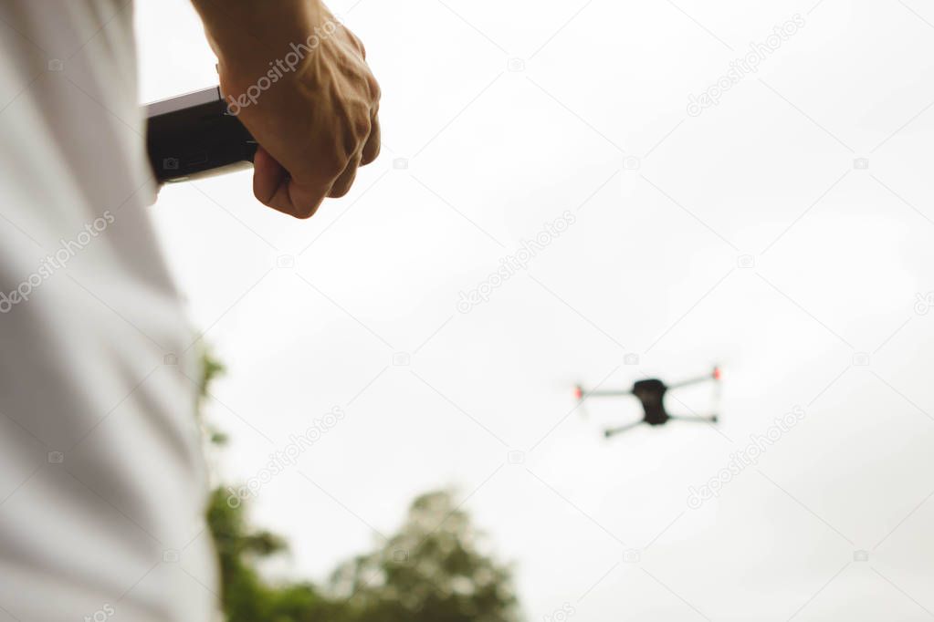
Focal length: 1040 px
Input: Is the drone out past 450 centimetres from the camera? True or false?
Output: false
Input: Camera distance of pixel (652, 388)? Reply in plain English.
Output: Estimated at 203.6 centimetres.
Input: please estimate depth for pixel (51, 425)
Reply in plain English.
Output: 19.9 centimetres or so.
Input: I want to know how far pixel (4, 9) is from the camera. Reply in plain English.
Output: The depth is 20.7 centimetres.
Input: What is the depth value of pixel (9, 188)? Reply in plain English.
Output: It's about 19.9 centimetres away.
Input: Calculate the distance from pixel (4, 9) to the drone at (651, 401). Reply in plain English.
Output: That's roughly 193.2 centimetres.
